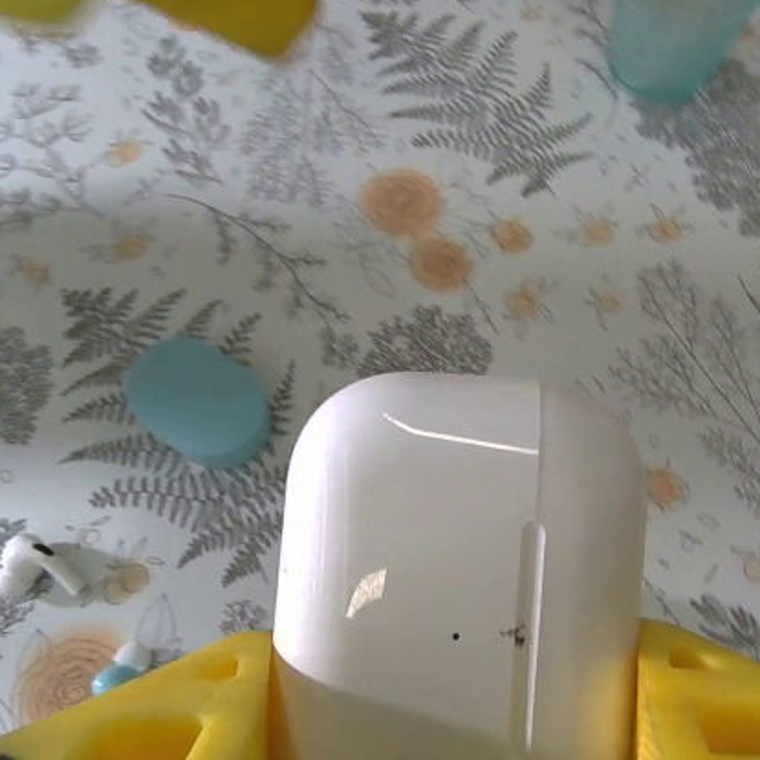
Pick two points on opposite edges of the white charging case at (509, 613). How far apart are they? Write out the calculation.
Real span: about 4.2 cm
Edge pixels: (277, 599), (637, 621)
Apparent span = sqrt((637 - 277)^2 + (621 - 599)^2) = 361 px
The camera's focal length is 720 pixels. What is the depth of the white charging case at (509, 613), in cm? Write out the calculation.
Distance = focal length * real span / apparent span = 720 * 4.2 / 361 = 8.4 cm
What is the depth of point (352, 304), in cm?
32.9
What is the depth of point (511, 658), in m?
0.077
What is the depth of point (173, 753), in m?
0.064
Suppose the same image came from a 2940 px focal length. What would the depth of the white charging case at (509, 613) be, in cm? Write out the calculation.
Distance = focal length * real span / apparent span = 2940 * 4.2 / 361 = 34.2 cm
